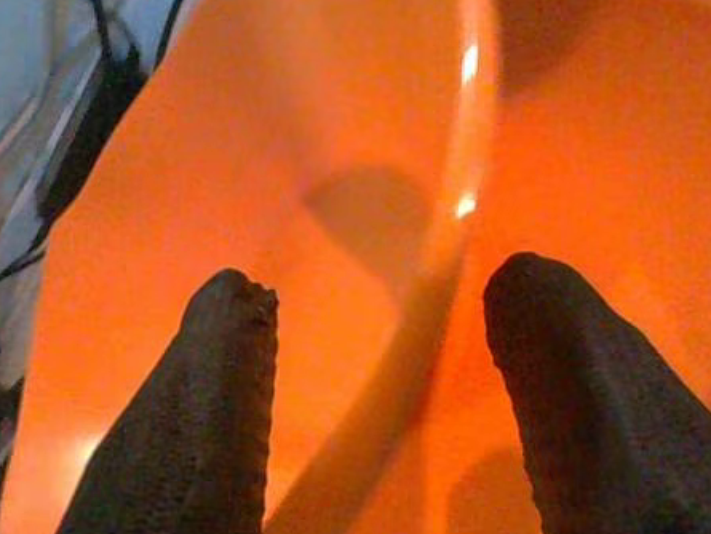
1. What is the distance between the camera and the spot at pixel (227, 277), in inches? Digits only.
3.8
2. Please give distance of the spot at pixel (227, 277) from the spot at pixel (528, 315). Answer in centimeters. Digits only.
4.4
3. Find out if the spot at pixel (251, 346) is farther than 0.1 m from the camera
nope
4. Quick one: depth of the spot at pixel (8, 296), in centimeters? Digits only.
52.3
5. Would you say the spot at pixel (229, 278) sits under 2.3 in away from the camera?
nope
